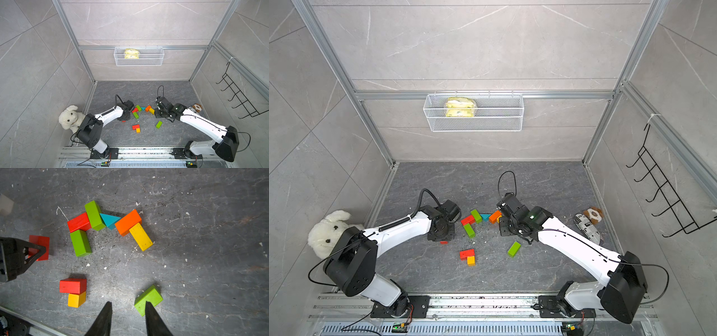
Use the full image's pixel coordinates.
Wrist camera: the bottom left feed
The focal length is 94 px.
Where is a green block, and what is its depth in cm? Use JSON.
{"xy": [151, 295], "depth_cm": 20.7}
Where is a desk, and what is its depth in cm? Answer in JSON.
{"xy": [203, 255], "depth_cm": 22.0}
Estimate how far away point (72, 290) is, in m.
0.239
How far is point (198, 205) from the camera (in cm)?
22.5
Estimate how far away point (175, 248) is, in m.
0.230
